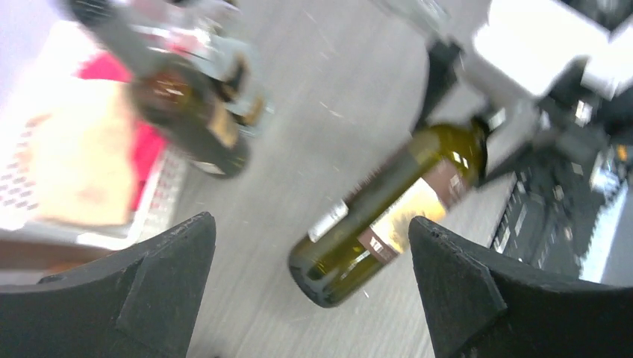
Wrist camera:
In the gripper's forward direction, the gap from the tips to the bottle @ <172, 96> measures 15.5cm.
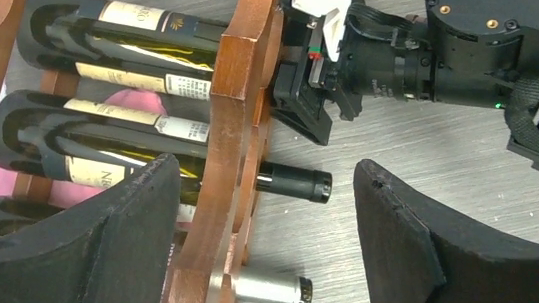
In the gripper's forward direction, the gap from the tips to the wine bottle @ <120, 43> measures 19.5cm.
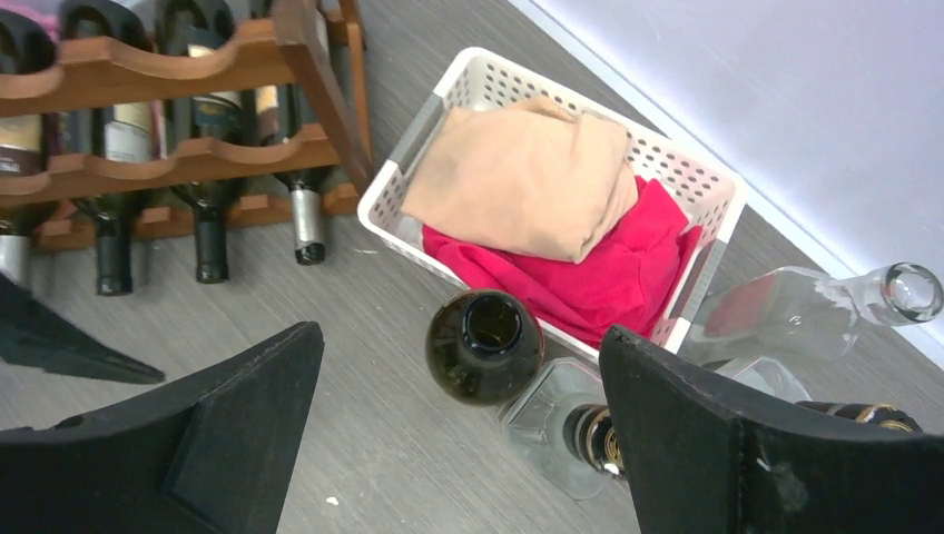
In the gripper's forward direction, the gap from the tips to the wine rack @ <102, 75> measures 17.2cm.
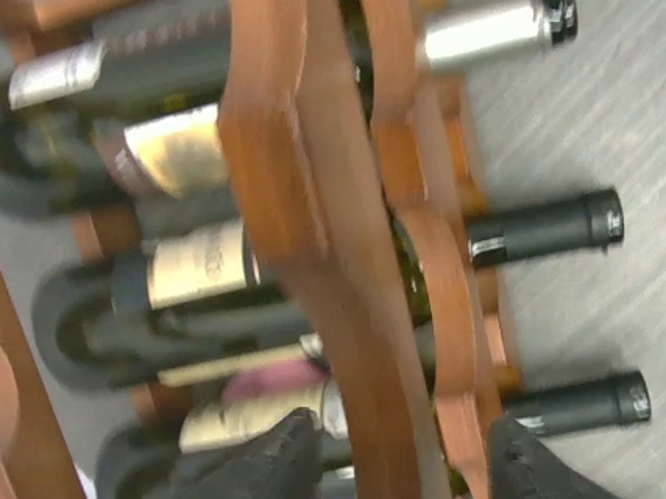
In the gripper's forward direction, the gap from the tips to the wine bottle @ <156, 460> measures 9.7cm.
